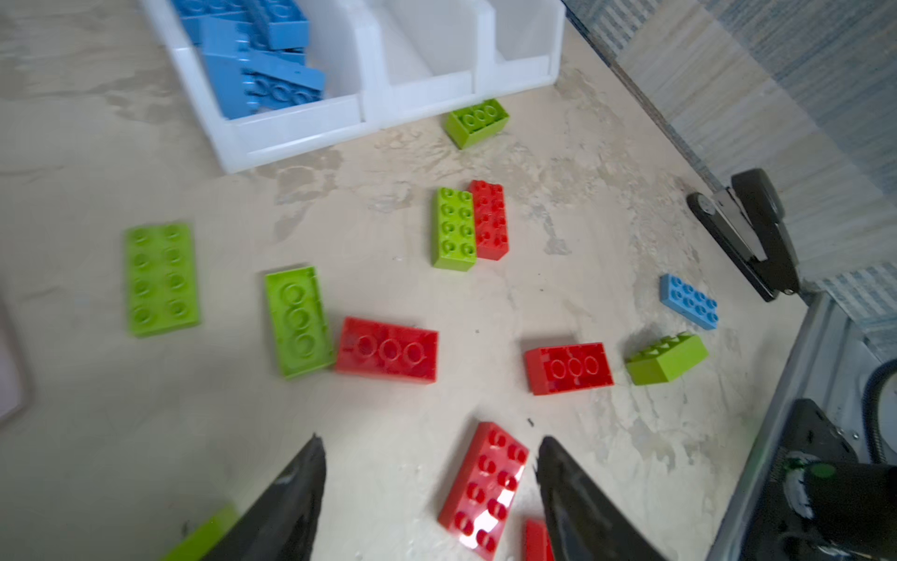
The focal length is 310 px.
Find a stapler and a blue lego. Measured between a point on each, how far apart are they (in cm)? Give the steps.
Stapler: pixel (743, 217), depth ≈ 38.4 cm
Blue lego: pixel (680, 297), depth ≈ 32.6 cm
Offset across the image ≈ 15.1 cm
Depth offset = 38.4 - 32.6 = 5.8 cm
Distance = √(offset across the image² + depth offset²) = √(15.1² + 5.8²) = 16.2 cm
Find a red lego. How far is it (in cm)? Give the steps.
Position in the image: (478, 503)
Opposite edges: (456, 477), (511, 501)
Span in the image = √((511 - 456)² + (501 - 477)²) = 60 px
Physical span ≈ 3.6 cm
Distance = focal length × physical span / span in the image = 310 × 3.6 / 60 = 18.6 cm
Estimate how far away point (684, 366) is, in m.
0.266
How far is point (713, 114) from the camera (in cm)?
46.4
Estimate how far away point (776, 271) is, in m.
0.377
